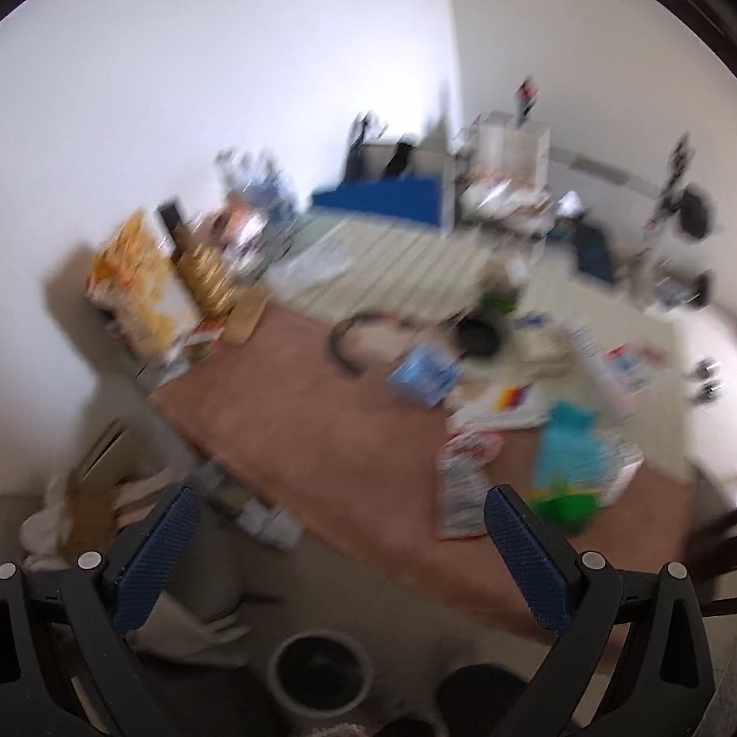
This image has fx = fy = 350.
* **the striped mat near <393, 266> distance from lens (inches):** 28.9
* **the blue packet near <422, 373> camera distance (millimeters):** 536
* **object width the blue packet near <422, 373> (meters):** 0.095
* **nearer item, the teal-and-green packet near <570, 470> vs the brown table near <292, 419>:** teal-and-green packet
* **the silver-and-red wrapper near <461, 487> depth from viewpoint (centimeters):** 41.7
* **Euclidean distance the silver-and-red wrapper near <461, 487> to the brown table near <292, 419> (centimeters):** 27.1
